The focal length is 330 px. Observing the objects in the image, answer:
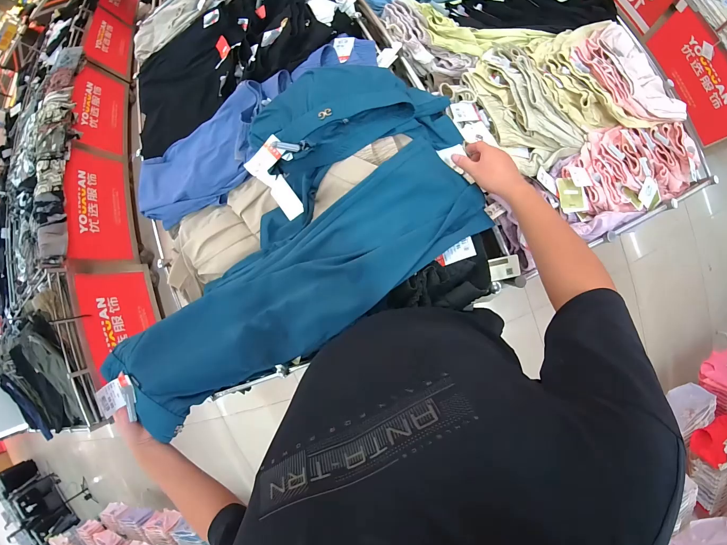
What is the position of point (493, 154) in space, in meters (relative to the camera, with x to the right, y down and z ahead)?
(0.221, -0.204, 0.504)

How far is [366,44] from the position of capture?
0.61 m

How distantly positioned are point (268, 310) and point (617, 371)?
53.3cm

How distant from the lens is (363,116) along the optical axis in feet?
1.89

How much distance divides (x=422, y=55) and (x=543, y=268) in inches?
22.33

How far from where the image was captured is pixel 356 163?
0.60 m

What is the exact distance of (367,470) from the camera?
0.22 m

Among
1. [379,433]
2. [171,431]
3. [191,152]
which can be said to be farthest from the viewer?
[191,152]

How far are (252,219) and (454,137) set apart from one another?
49.2 cm

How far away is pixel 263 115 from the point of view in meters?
0.58

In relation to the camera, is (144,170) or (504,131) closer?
(504,131)

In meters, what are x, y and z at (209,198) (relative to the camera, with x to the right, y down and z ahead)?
(-0.404, -0.190, 0.769)

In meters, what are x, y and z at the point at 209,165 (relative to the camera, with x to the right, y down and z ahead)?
(-0.388, -0.266, 0.724)

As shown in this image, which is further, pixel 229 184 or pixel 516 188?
pixel 229 184

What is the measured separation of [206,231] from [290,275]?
1.173 feet

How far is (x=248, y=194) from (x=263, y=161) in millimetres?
148

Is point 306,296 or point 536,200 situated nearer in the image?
point 536,200

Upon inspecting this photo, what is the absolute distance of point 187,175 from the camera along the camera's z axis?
0.73 metres

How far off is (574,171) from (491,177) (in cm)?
23.9

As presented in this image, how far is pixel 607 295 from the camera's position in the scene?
321 millimetres

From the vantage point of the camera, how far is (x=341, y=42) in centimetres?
60.8

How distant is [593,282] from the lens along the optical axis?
0.34m

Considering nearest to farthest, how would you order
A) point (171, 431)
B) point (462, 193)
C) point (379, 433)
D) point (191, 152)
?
point (379, 433) → point (171, 431) → point (462, 193) → point (191, 152)
